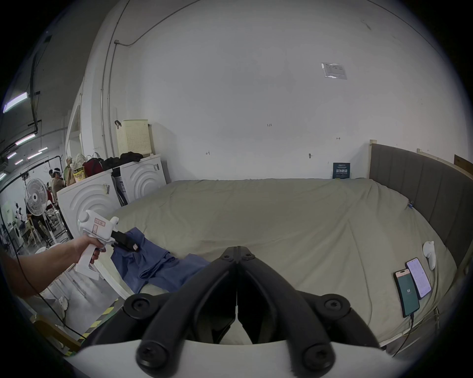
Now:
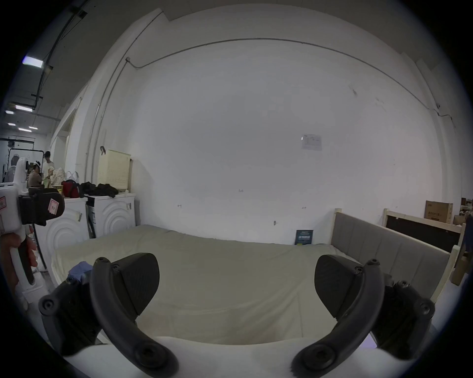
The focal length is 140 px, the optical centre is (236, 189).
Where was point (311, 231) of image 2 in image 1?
[348, 164]
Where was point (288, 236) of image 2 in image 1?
[325, 170]
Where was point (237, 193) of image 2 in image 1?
[266, 128]
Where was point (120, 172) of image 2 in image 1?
[140, 138]
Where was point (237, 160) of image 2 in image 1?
[259, 94]
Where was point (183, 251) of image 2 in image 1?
[218, 193]
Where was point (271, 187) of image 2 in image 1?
[300, 118]
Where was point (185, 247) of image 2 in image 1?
[220, 190]
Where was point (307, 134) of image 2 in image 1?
[328, 63]
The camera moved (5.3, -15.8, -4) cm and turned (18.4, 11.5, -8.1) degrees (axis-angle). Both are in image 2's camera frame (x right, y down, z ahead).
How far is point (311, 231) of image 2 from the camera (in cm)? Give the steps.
In image 1: (348, 164)
Lens distortion: too large to triangulate
Estimated depth ≈ 121.4 cm
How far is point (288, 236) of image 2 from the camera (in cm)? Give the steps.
In image 1: (325, 170)
Lens distortion: too large to triangulate
Estimated depth ≈ 124.9 cm
